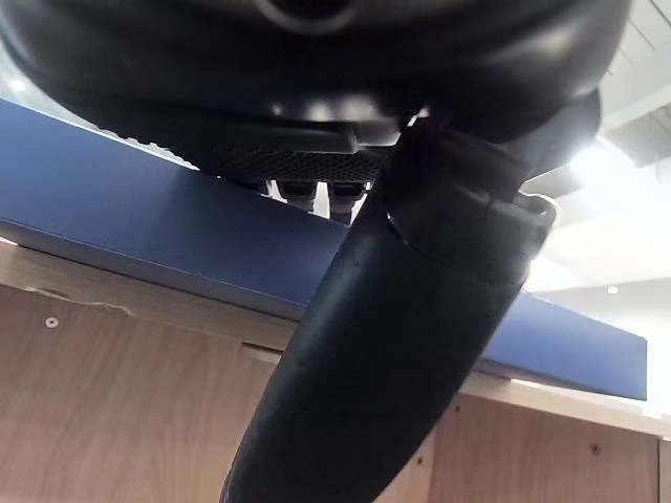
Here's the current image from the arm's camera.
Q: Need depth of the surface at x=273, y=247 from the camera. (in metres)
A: about 0.09 metres
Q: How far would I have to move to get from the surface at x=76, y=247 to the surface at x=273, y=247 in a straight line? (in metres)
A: about 0.05 metres
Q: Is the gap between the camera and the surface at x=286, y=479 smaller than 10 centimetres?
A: yes
